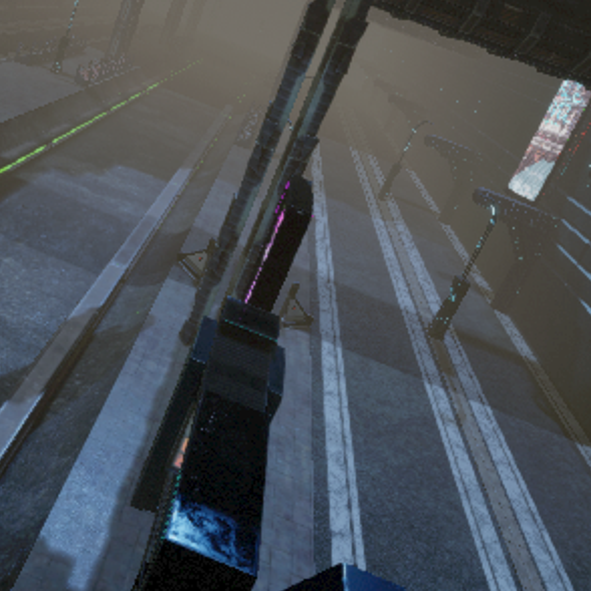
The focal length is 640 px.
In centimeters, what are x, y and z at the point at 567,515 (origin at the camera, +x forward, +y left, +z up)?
(1928, -681, -534)

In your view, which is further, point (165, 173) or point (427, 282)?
point (165, 173)

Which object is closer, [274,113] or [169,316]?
[274,113]

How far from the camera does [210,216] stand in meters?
27.3

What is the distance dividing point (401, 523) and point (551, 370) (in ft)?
44.7

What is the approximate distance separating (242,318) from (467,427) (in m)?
10.9

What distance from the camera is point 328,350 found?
70.3 feet

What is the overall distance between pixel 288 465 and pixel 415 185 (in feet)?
122

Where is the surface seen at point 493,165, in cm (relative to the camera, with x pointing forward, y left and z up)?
(3858, -1130, 784)

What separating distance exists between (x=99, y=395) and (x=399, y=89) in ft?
194

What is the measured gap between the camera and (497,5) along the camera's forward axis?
13.9 m

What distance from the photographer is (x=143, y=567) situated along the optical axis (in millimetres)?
8939

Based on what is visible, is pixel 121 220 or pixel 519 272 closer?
pixel 121 220

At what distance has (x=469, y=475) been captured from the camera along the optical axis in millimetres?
18846

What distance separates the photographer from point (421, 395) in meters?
21.5

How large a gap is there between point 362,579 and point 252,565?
247cm

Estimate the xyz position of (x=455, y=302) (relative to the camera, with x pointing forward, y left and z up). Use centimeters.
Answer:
(2504, -565, 2)

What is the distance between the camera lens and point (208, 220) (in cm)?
2681

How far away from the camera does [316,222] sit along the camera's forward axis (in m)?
32.4

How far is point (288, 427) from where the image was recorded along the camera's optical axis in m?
17.1

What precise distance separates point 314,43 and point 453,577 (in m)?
11.9

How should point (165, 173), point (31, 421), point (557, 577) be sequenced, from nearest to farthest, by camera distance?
1. point (31, 421)
2. point (557, 577)
3. point (165, 173)

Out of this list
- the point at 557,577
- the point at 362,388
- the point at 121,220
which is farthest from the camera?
the point at 121,220
